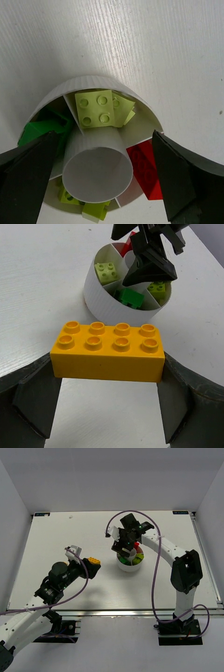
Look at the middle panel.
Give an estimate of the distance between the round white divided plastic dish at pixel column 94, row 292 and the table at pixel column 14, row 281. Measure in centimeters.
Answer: My estimate is 15.3 centimeters.
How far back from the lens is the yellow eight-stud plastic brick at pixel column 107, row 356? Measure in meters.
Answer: Roughly 0.114 meters from the viewpoint.
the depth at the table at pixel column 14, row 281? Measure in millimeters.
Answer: It's about 371 millimeters away.
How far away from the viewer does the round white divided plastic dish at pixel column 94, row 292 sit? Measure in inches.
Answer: I'd say 13.3 inches.
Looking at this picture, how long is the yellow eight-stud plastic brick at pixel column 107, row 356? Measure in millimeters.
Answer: It comes to about 62 millimeters.
